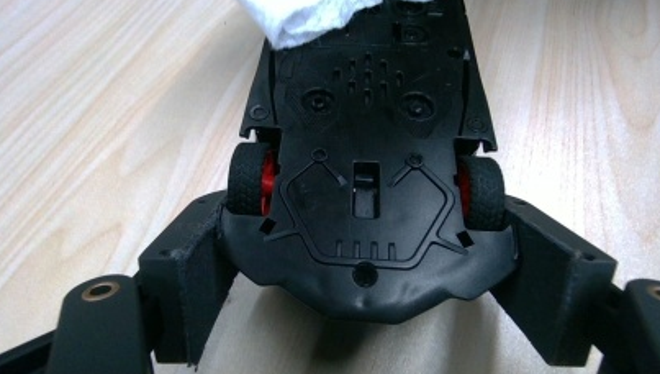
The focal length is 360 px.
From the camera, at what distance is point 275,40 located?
9.1 centimetres

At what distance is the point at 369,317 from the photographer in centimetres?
6.6

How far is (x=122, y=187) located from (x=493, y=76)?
15.7 centimetres

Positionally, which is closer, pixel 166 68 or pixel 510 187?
pixel 510 187

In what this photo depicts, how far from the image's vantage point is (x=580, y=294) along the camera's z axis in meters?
0.064

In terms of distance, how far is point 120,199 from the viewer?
136mm

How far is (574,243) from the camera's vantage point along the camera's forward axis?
67 millimetres

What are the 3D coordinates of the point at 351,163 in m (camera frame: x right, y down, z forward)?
(0.005, -0.005, 0.079)

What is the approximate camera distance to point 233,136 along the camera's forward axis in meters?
0.145

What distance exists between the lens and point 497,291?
3.76 inches

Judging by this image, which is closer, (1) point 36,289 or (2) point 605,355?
(2) point 605,355

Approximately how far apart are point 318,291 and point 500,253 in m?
0.039

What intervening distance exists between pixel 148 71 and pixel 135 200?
0.072 meters

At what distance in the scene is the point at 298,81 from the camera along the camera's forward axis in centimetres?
8.8

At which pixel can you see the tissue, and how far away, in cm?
(311,13), 9.2 cm

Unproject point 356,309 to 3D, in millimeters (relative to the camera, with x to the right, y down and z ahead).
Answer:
(5, 23, 66)

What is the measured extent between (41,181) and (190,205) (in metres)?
0.105

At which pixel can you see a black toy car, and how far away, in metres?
(370,179), 0.079 metres

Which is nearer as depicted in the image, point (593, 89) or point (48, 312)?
point (48, 312)
